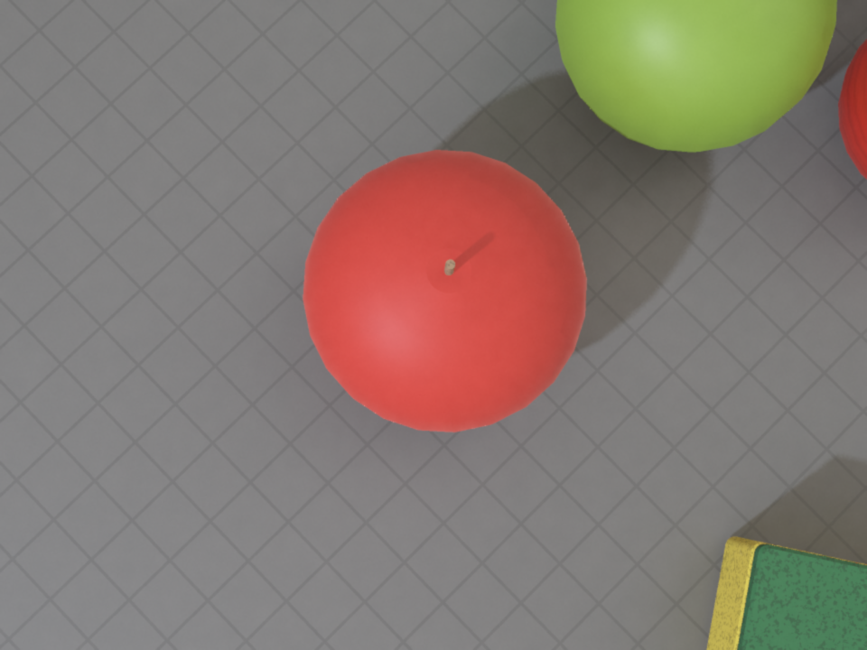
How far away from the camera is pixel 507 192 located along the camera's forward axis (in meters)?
0.32

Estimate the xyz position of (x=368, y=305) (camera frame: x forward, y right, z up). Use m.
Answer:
(0.309, -0.017, 0.005)

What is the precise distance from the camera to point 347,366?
0.32 meters

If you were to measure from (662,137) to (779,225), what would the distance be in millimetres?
66

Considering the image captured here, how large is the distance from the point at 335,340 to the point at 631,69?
0.371ft

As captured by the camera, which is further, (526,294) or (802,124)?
(802,124)

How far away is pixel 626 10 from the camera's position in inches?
12.73

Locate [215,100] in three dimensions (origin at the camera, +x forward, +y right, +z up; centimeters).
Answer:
(38.8, -7.3, 7.5)

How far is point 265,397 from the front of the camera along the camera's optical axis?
0.38m

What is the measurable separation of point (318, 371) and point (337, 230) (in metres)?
0.07

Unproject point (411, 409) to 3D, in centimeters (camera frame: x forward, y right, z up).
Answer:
(32.1, -0.6, -2.3)

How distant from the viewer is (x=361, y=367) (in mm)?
316

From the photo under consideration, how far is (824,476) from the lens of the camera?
1.238 feet

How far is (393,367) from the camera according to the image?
312mm

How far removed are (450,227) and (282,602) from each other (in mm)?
140

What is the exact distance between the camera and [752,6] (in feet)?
1.04

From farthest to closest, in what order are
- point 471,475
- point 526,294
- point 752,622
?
point 471,475 > point 752,622 > point 526,294

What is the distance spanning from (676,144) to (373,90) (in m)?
0.10

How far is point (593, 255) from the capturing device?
0.38m

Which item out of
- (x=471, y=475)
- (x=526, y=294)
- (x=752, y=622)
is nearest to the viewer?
(x=526, y=294)

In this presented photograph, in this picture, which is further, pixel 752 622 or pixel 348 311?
pixel 752 622

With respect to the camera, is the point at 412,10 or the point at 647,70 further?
the point at 412,10

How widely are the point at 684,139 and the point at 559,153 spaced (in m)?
0.06
